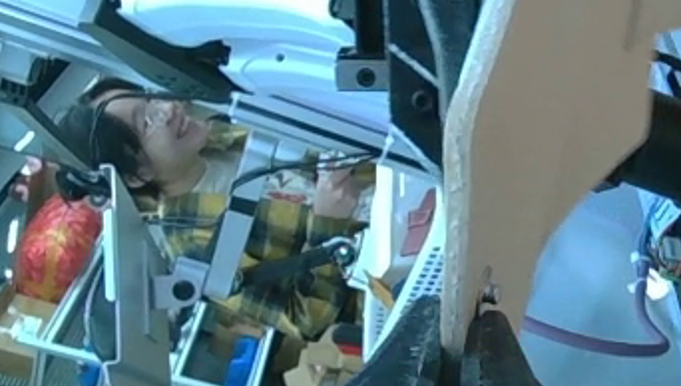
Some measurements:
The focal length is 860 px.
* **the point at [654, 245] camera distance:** 578 mm
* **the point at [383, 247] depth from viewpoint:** 1058 mm
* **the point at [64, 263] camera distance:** 4552 mm
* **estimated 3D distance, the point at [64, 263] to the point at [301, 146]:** 3922 mm
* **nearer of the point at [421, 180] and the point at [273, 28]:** The point at [273, 28]
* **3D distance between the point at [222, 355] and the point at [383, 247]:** 3685 mm
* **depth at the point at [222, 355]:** 4602 mm
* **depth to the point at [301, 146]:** 875 mm
